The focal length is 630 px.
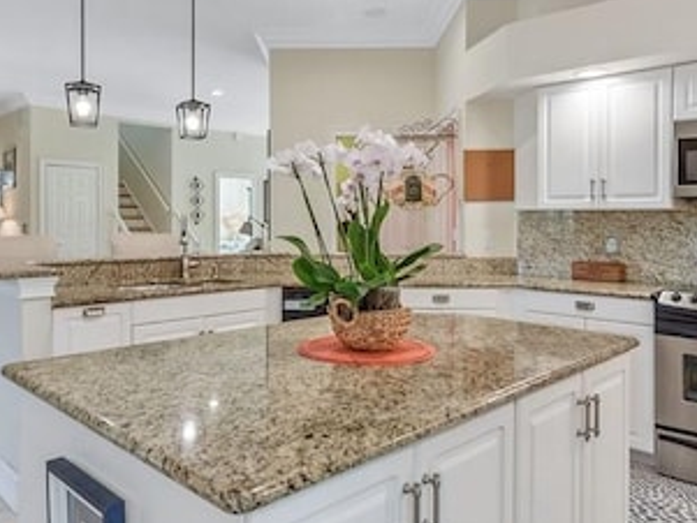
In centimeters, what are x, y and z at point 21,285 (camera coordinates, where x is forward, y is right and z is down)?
(275, -146, 11)

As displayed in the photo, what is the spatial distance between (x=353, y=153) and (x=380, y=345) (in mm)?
529

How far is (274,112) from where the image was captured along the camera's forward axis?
5.04 m

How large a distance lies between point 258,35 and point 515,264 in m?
2.77

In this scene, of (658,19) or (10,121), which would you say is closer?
(658,19)

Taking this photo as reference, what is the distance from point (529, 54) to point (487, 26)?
2.09 feet

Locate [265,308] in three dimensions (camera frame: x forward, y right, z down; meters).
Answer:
(3.96, -0.53, 0.29)

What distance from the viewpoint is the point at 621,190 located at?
11.7ft

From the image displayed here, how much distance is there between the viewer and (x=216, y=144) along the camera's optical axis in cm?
1015

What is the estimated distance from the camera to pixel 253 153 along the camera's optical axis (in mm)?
10777

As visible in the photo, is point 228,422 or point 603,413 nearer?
point 228,422

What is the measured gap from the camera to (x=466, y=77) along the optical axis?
4096 millimetres

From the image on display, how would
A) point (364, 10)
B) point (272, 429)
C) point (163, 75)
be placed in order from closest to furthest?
point (272, 429) < point (364, 10) < point (163, 75)

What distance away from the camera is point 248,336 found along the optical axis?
2095 millimetres

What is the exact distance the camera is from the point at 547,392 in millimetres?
1623

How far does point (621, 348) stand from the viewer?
6.38 ft

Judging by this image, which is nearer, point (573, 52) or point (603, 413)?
point (603, 413)

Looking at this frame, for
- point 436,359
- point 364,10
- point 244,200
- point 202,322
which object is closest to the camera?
point 436,359

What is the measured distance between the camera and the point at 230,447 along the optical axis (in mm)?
1071

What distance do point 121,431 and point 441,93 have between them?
13.8 feet

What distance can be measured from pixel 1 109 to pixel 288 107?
5218mm

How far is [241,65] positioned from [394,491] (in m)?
5.68

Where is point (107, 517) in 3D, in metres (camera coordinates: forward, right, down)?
(1.13, -0.43, 0.46)
